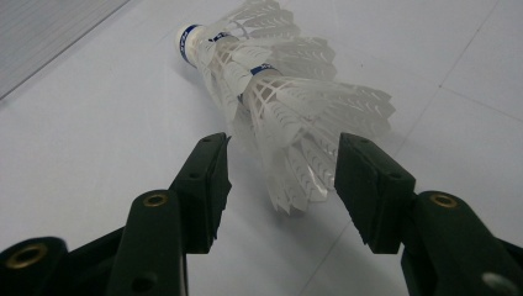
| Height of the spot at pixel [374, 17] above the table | 0 centimeters |
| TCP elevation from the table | 3 centimeters |
